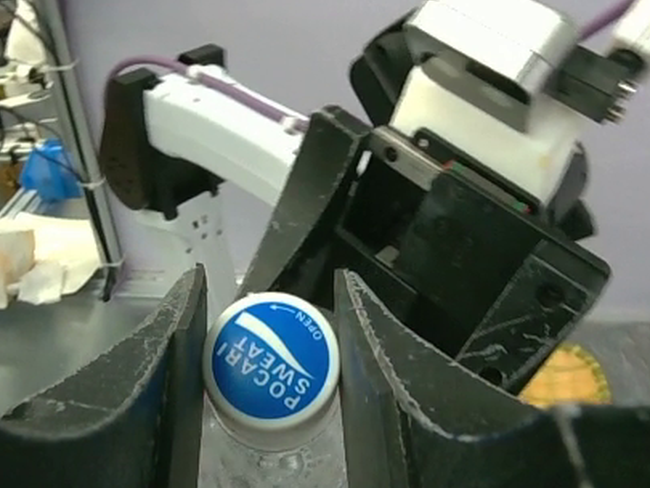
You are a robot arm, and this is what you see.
Prompt: Can you tell how far the cap at pixel (273, 357) is from the camera? (Unit: m) Reply in plain English.
Response: Relative to the camera, the cap at pixel (273, 357) sits at a depth of 0.111 m.

Prompt: Estimate depth: the spot at (517, 48). (Unit: m) Reply in plain English.
Response: From the lens, the spot at (517, 48) is about 0.166 m away.

Prompt: How far back from the lens is the spot at (580, 309)? (Unit: m) Reply in plain English.
Response: The spot at (580, 309) has a depth from the camera of 0.186 m.

Prompt: What's the length of the vector from the cap at pixel (273, 357) to the spot at (270, 233)? (Unit: m) Reply in plain English.
Response: Straight-line distance, the cap at pixel (273, 357) to the spot at (270, 233): 0.116 m.

Prompt: From where the camera stands, is the spot at (270, 233) or the spot at (605, 281) closer? Reply in plain English.
Response: For the spot at (270, 233) versus the spot at (605, 281), closer to the camera is the spot at (605, 281).

